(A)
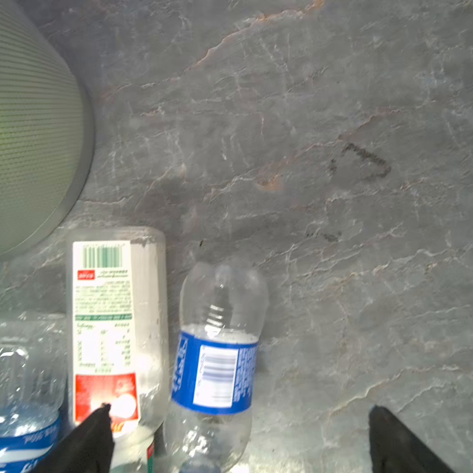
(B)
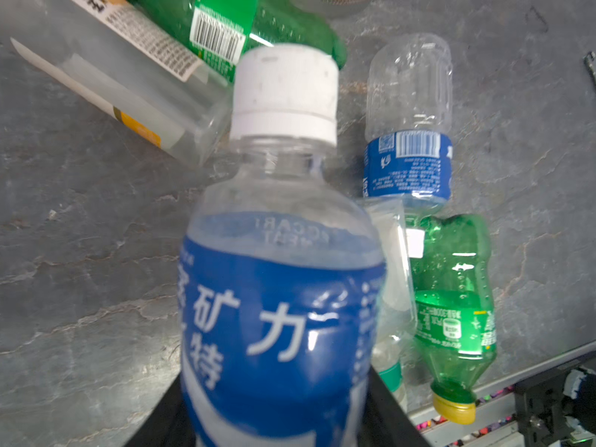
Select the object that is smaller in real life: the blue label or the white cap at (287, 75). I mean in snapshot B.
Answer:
white cap
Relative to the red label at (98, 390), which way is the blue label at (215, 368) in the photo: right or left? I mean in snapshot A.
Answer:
right
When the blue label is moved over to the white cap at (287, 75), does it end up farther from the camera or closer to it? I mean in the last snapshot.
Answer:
closer
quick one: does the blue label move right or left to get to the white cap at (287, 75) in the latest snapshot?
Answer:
left
